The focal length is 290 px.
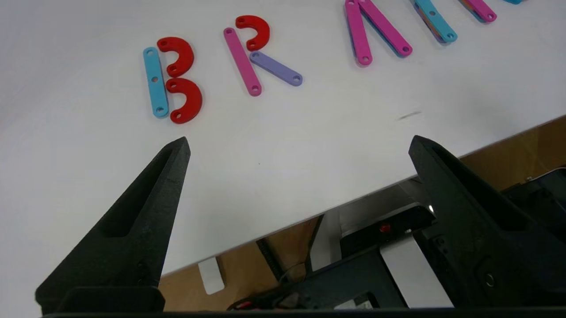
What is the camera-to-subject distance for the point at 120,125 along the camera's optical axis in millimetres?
370

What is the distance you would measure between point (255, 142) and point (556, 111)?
1.282ft

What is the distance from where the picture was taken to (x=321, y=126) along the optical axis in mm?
365

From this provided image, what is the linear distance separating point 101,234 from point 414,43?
1.496 feet

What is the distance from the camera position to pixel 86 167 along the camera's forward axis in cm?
34.9

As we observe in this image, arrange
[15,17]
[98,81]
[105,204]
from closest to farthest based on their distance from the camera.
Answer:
[105,204] → [98,81] → [15,17]

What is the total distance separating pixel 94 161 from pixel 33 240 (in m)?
0.105

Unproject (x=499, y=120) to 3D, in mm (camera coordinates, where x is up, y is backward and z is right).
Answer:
(46, -364, 283)

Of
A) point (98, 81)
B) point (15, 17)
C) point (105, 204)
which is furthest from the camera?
point (15, 17)

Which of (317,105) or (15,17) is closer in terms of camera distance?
(317,105)

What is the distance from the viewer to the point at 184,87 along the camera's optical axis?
0.382 meters

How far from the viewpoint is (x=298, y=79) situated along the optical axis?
1.289ft

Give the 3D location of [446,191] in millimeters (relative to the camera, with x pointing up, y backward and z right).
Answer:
(-12, -99, 58)

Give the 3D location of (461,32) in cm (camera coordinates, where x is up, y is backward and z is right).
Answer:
(18.5, -41.9, 27.0)

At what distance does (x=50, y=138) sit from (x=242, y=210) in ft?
0.890

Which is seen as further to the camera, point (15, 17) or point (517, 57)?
point (15, 17)

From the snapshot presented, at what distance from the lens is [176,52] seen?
0.414 metres

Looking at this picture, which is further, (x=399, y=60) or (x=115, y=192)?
(x=399, y=60)

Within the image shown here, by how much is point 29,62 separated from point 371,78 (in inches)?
19.41

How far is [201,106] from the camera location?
0.379 meters

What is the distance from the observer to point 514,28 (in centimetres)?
41.9

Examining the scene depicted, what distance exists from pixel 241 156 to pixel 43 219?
239 mm

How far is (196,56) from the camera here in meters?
0.409
